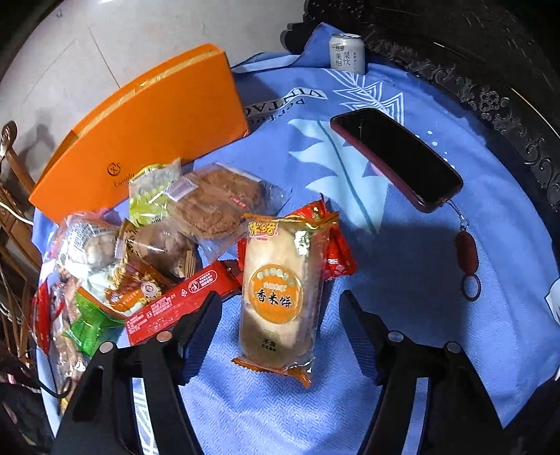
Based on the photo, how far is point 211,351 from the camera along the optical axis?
0.448 feet

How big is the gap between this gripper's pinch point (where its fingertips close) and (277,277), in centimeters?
2.8

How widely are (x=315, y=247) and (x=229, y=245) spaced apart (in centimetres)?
7.8

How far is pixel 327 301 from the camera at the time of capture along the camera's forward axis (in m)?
0.138

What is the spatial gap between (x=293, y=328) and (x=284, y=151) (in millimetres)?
175

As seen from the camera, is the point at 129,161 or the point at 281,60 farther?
the point at 281,60

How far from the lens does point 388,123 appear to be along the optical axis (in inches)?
8.40

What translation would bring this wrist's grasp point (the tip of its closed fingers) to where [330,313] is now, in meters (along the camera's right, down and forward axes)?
(0.032, 0.013, 0.005)

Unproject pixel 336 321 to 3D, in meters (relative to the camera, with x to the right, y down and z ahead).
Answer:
(0.036, 0.055, 0.132)

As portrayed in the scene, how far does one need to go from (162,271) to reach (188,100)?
6.76 inches

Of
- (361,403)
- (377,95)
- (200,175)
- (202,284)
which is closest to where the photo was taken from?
(361,403)

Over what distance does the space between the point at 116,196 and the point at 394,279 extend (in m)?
0.331

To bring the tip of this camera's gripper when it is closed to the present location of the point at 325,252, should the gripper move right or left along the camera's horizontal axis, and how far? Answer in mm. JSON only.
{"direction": "right", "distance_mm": 23}

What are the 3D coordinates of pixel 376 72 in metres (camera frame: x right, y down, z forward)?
(0.178, -0.312, 0.286)

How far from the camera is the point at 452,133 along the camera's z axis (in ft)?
0.612

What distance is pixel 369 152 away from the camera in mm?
194

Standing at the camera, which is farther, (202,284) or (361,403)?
(202,284)

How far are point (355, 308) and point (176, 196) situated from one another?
0.151 m

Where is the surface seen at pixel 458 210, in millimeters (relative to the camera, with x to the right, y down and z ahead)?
(168, -26, 153)

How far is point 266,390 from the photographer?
11.5cm

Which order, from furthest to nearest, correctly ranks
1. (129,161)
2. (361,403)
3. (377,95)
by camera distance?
1. (377,95)
2. (129,161)
3. (361,403)

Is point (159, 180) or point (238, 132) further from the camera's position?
point (238, 132)

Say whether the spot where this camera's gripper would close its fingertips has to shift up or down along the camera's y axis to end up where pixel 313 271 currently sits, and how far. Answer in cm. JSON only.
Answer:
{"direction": "up", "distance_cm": 2.0}

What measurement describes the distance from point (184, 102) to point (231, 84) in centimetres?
5.3

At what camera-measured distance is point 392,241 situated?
0.500 ft

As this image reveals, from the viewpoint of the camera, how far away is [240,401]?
0.114m

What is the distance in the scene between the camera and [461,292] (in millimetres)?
122
